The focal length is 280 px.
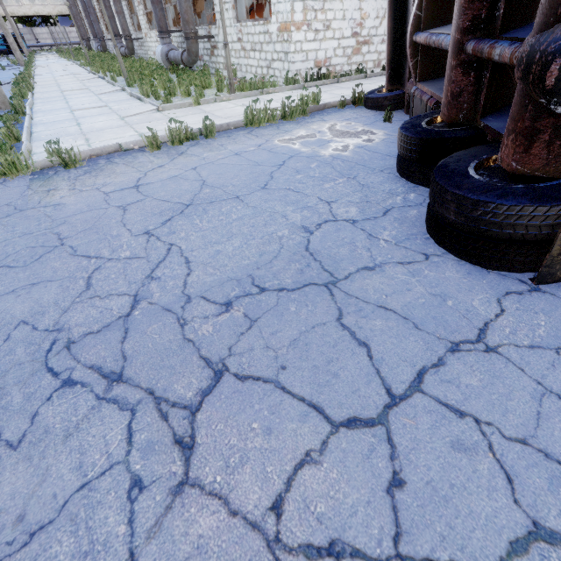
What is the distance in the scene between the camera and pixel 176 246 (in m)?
2.80

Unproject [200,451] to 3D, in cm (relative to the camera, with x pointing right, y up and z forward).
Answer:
(-41, -87, 142)

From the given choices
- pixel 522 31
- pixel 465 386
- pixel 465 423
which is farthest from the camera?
pixel 522 31

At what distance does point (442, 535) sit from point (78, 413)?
1.89 meters

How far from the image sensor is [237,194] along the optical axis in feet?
12.0

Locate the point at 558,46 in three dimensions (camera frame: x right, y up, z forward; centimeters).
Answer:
(154, 130, 155)

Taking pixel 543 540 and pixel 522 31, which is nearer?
pixel 543 540

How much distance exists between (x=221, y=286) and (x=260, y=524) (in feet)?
5.15

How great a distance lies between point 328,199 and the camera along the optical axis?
3.43 meters

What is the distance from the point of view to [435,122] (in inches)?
147

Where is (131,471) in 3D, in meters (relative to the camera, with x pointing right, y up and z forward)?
(-0.73, -0.93, 1.37)

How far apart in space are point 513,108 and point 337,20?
34.7 feet

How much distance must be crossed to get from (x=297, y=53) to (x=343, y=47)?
2045 millimetres

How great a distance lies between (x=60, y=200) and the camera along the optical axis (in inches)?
147

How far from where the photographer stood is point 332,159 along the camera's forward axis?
4.45 meters

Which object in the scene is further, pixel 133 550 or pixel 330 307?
pixel 330 307

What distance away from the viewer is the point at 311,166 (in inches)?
167

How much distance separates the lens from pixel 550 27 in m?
1.70

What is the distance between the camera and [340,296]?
7.20 ft

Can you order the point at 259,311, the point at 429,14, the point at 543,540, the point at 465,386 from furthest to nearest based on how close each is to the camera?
the point at 429,14 > the point at 259,311 > the point at 465,386 > the point at 543,540

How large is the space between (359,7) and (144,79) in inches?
325

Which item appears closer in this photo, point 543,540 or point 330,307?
point 543,540

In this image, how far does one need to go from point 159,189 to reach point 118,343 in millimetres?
2592
